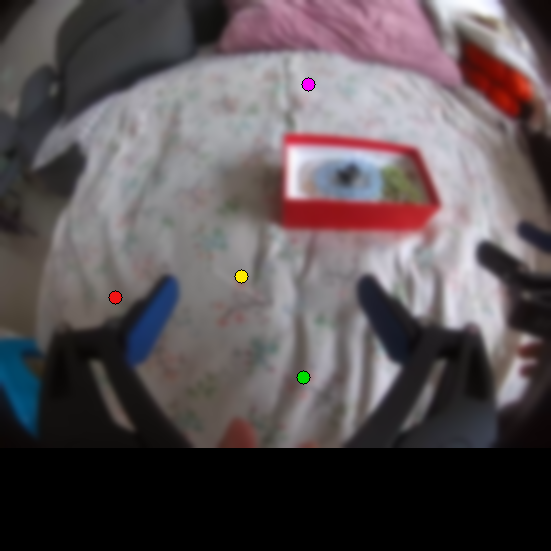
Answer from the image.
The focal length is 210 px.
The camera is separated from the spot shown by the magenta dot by thirty-three centimetres.
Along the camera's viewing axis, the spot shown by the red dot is twenty centimetres out.
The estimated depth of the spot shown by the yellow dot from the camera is twenty centimetres.
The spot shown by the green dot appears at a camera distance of fifteen centimetres.
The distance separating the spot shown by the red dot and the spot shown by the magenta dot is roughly forty-five centimetres.
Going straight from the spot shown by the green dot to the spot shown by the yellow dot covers twelve centimetres.
